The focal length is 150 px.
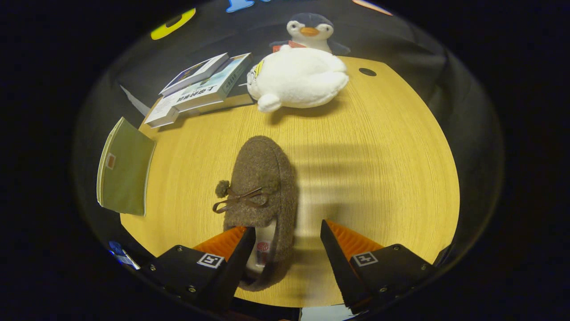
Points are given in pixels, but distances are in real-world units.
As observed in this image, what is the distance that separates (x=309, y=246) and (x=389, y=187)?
6.75 inches

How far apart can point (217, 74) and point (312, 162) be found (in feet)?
1.151

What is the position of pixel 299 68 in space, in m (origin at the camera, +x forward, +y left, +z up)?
(0.178, -0.014, 0.172)

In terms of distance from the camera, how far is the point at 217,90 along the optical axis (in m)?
0.235

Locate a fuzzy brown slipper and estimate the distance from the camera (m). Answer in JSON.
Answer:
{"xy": [262, 196], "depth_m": 0.154}

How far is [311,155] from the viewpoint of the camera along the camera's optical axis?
0.784 feet

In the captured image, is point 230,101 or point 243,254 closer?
point 243,254

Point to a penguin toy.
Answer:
(310, 29)

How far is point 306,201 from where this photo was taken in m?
0.215

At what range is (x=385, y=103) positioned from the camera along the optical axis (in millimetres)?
258

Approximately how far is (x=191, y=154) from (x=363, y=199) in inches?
14.09

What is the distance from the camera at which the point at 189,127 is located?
31.0cm

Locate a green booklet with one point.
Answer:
(124, 167)

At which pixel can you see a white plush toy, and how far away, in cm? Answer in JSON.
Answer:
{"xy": [297, 80], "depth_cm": 18.8}

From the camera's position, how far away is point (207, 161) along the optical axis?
0.264 m

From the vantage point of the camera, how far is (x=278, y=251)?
0.431 feet

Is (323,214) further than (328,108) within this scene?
No

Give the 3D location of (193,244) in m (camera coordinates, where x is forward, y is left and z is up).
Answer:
(0.209, 0.198, -0.185)

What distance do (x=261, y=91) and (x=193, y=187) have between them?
0.248m

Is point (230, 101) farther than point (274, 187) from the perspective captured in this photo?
Yes

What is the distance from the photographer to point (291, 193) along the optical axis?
176mm
